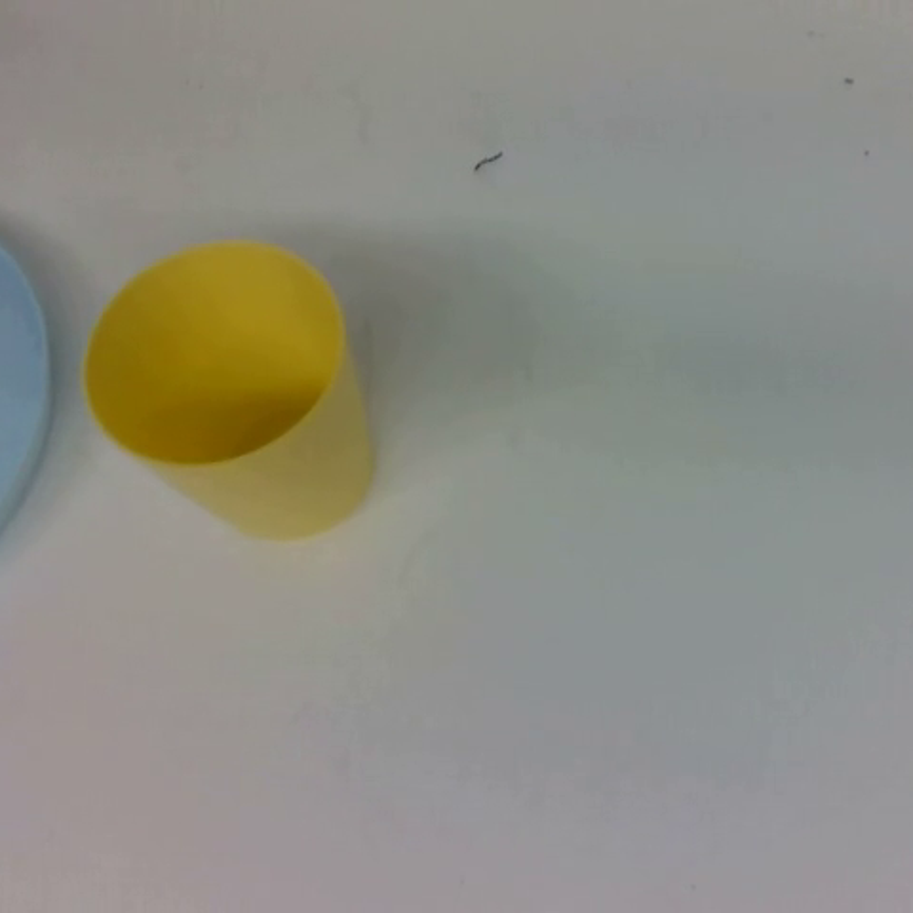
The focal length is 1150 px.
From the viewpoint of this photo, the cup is thirty-nine centimetres away.
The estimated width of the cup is seven centimetres.
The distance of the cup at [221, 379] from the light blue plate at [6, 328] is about eleven centimetres.
